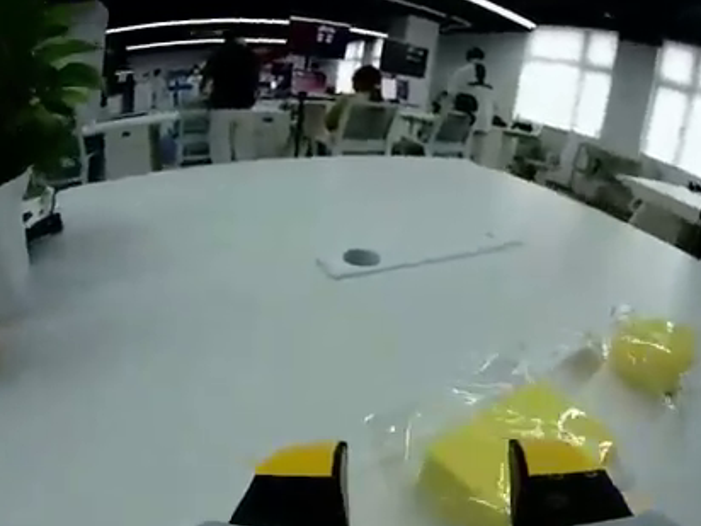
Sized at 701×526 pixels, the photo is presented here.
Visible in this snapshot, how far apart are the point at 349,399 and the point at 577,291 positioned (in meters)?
0.306

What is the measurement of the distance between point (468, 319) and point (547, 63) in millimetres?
5958

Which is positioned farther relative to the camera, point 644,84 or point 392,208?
point 644,84

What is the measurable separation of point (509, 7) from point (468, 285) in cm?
558.7

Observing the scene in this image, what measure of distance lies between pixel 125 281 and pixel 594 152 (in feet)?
17.083

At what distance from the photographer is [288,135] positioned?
3.010 meters

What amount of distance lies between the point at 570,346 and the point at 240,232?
404 millimetres

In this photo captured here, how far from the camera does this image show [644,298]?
351 mm

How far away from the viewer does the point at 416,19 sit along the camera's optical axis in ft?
17.809

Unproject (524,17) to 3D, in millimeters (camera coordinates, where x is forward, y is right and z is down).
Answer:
(4115, 2415, -3847)

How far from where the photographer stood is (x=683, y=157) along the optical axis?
290.3cm

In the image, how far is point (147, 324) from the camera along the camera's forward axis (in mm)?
278

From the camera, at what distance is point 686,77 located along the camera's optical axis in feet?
8.478

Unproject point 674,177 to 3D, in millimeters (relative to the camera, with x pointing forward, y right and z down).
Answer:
(3003, 3895, -1141)

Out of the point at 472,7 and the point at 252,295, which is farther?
the point at 472,7

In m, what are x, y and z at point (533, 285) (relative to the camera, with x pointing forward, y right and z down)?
(0.370, 0.206, 0.025)

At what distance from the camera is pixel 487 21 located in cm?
505.3

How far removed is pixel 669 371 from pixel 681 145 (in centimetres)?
490.7

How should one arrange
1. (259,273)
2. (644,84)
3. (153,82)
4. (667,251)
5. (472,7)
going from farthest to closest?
(472,7), (153,82), (644,84), (667,251), (259,273)

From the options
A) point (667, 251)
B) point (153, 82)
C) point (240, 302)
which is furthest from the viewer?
point (153, 82)

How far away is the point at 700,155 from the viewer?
2681 millimetres

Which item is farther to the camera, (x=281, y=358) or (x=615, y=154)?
(x=615, y=154)

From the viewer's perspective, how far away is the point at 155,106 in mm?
4301
